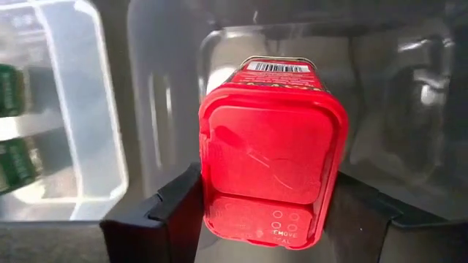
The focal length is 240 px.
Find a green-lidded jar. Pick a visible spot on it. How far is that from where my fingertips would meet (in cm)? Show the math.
Where the fingertips would meet: at (257, 175), depth ≈ 11.0 cm
Green-lidded jar: at (20, 159), depth ≈ 20.0 cm
Ahead = object depth - fingertip depth = 20.0 - 11.0 = 9.0 cm
Right of the fingertips ≈ -19.4 cm
Down from the fingertips ≈ 0.3 cm
Straight-line distance = √(ahead² + right² + down²) = √(9.0² + (-19.4)² + 0.3²) = 21.4 cm
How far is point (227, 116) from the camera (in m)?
0.074
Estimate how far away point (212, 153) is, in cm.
8.0
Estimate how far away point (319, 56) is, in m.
0.165
